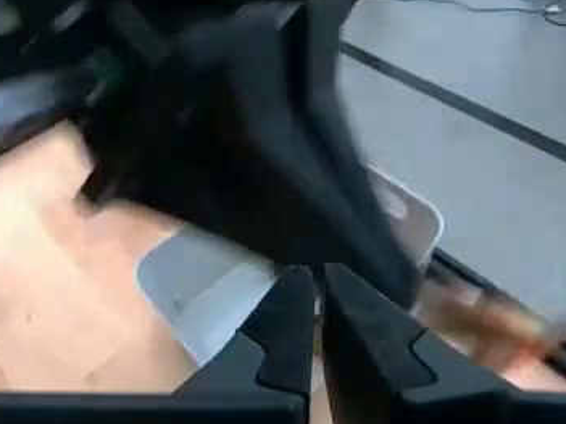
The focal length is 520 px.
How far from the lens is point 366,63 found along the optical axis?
2.020m

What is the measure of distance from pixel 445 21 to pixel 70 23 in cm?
229.0

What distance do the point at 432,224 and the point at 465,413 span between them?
0.346 meters

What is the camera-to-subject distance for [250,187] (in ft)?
0.404

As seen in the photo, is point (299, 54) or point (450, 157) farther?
point (450, 157)

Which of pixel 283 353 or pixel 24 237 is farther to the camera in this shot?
pixel 24 237

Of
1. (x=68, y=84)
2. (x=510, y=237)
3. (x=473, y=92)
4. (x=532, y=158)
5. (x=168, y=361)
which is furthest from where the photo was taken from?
(x=473, y=92)

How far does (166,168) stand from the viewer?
12.6 centimetres

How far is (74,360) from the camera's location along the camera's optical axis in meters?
0.411

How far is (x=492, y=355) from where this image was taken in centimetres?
13.0

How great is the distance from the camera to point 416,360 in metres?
0.067

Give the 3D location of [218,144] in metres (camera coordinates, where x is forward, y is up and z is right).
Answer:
(0.119, 0.016, -0.015)

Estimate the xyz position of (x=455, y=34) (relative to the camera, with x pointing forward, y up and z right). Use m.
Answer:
(2.081, 0.709, 0.686)

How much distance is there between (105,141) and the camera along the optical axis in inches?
4.29

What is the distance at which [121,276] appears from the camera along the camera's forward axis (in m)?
0.459

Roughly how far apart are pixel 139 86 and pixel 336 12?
0.059m

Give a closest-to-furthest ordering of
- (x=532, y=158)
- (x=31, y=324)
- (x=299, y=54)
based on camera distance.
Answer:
(x=299, y=54) → (x=31, y=324) → (x=532, y=158)

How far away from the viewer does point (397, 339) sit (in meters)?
0.073

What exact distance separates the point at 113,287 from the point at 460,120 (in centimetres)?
154.6

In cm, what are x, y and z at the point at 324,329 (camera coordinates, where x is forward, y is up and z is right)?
(9.2, -2.1, 0.7)

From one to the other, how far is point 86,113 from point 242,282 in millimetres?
347

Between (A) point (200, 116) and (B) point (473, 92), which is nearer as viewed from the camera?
(A) point (200, 116)

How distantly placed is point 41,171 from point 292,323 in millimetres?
550
